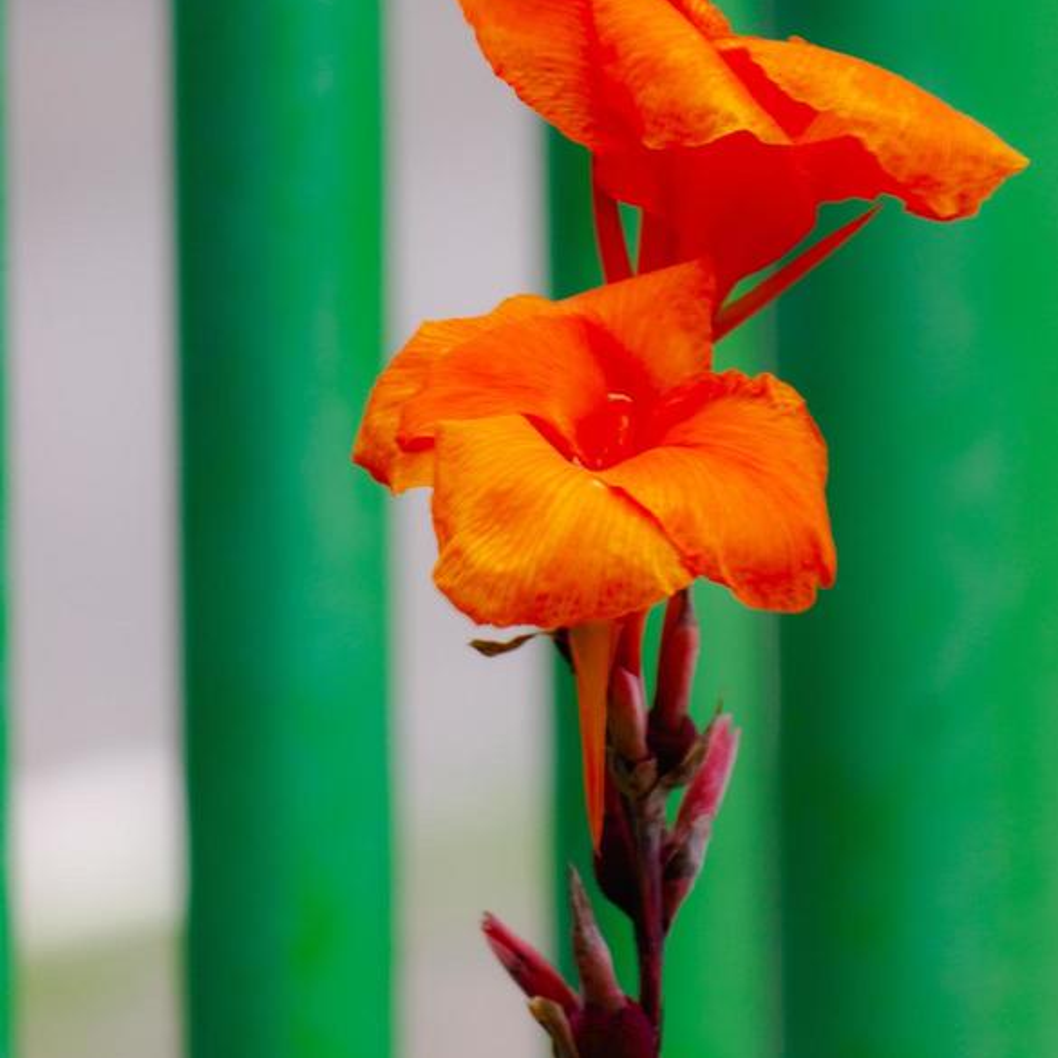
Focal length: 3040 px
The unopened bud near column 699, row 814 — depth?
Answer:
Roughly 16.7 inches.
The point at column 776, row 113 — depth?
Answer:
Roughly 17.3 inches.
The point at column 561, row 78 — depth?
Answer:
Roughly 17.7 inches.
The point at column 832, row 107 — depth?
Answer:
Roughly 16.9 inches.
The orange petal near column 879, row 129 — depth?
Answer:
Roughly 16.9 inches.
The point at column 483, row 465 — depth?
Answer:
Roughly 16.1 inches.
